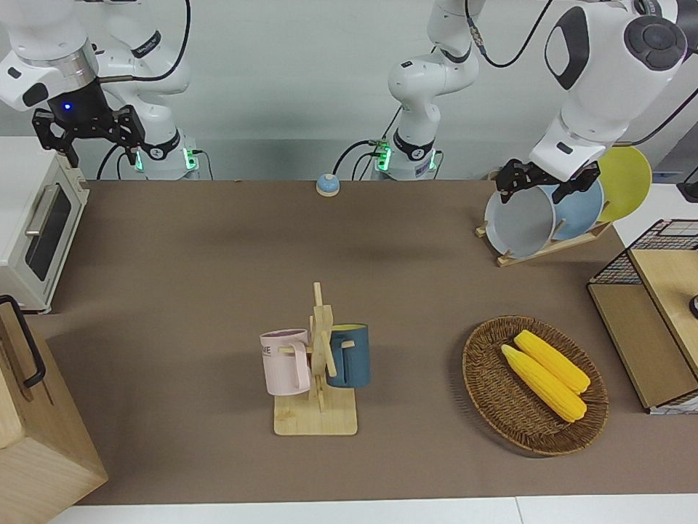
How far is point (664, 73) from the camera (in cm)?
51.6
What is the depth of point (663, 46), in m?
0.509
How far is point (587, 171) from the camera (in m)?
0.741
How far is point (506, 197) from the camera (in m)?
0.810
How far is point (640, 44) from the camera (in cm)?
51.1
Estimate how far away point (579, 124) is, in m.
0.609
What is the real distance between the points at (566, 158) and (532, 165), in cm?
10.8
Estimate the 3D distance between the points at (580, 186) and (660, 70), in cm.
28.2
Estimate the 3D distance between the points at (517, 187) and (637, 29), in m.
0.293
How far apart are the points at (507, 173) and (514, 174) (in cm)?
2.2
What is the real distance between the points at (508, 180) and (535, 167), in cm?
4.5
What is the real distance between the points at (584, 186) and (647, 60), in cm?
29.3
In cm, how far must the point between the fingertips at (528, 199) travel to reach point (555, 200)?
4.5
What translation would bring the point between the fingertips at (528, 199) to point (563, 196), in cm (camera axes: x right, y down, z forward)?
4.7, 0.0, -2.9
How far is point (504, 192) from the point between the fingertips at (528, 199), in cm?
6.5
